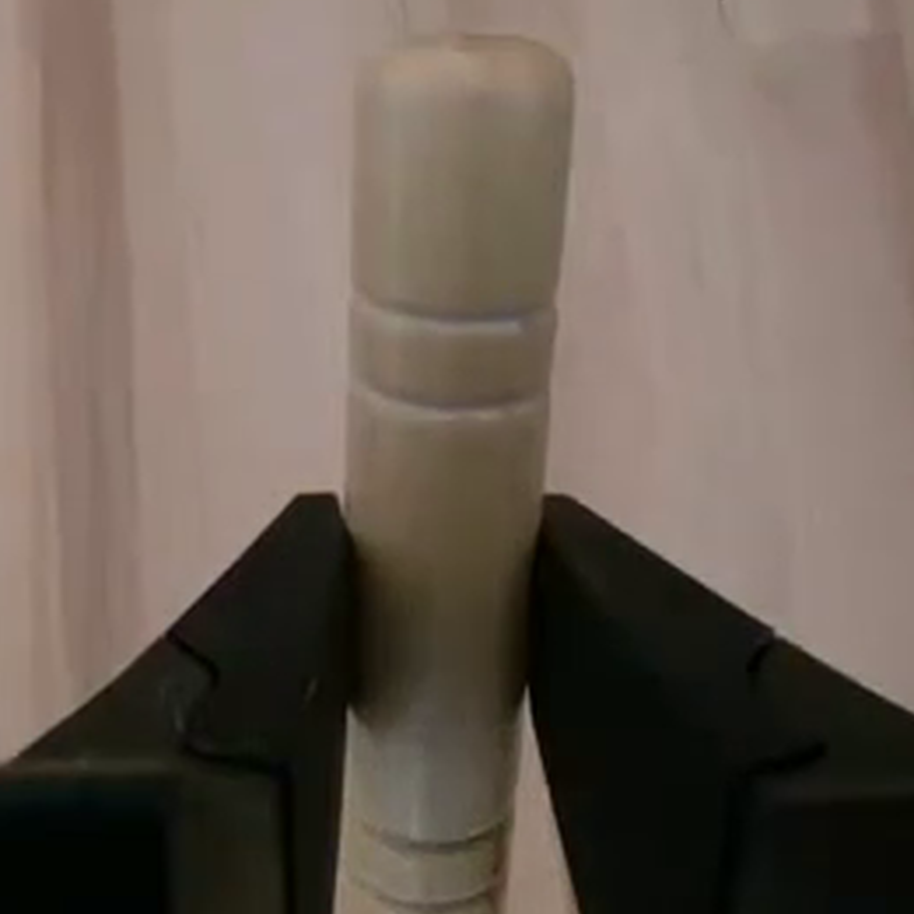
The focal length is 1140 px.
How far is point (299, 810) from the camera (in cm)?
6.8
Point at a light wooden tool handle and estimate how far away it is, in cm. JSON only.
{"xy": [471, 99], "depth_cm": 8.1}
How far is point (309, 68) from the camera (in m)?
0.372
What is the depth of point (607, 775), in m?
0.077
